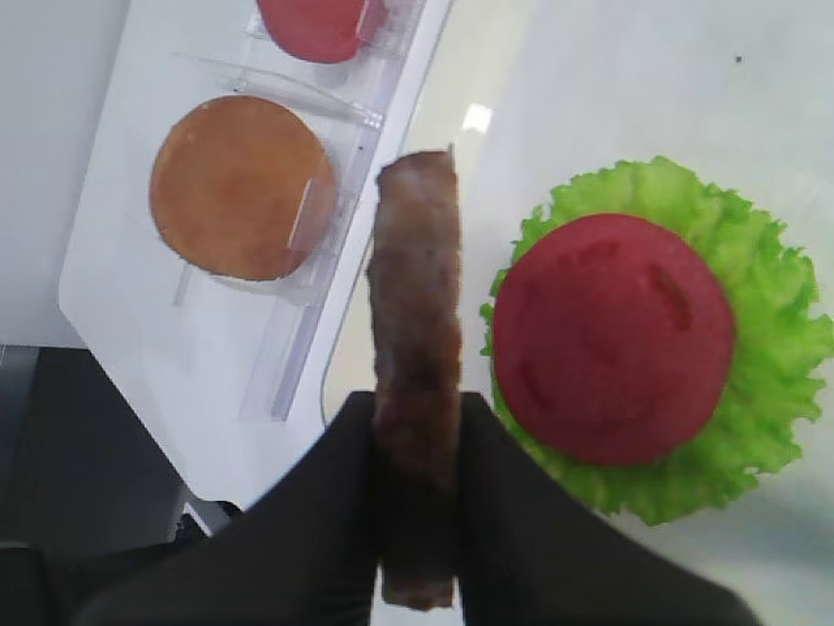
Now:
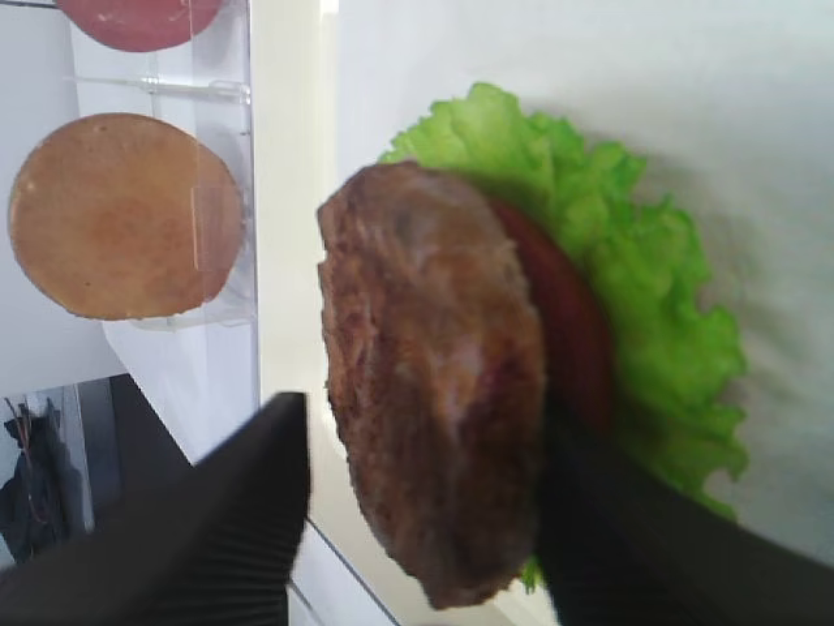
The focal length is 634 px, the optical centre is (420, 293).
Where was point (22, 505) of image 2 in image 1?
out of view
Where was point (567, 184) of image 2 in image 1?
[725, 230]
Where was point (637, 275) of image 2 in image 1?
[766, 293]
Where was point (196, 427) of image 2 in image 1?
[176, 401]
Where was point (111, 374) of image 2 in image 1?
[53, 345]
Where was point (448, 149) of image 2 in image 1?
[619, 193]
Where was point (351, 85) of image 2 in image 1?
[498, 136]
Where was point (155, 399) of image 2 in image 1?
[121, 371]
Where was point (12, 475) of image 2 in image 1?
out of view
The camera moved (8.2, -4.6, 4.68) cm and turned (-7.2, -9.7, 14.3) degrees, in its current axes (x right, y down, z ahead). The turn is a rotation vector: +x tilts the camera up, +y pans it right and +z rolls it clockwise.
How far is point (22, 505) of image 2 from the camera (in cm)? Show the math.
Match in image 1: out of view, so can't triangulate
Depth ≈ 124.5 cm
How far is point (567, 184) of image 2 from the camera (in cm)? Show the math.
Match in image 1: (725, 230)
Lens distortion: small
With the camera's turn undone = (725, 230) rotated by (7.2, 9.7, -14.3) degrees = (841, 39)
Shift in x = 841 - 567 = 274 px
Pixels from centre = 841 - 420 = 421 px
Depth = (focal length · move right - pixels from centre · move ahead) / shift = (634 · 8.2 - 421 · 4.68) / 274 = (5198.8 - 1970.28) / 274 = 3228.52 / 274 = 11.8 cm
